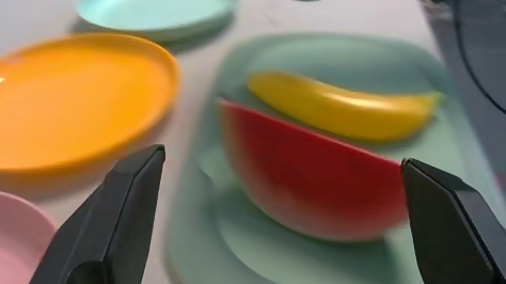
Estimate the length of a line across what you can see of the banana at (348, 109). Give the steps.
Physical size ≈ 13.7 cm
Endpoints: (260, 98), (428, 119)
Size in pixels = √((428 − 260)² + (119 − 98)²) = 169 px
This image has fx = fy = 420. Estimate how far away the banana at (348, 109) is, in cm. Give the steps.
Depth = focal length × physical size / size in pixels = 420 × 13.7 / 169 = 34.0 cm
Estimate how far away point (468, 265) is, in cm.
8.8
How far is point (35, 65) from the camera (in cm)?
41.1
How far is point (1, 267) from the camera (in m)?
0.244
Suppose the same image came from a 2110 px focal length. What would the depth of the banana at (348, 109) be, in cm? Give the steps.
Depth = focal length × physical size / size in pixels = 2110 × 13.7 / 169 = 171.0 cm
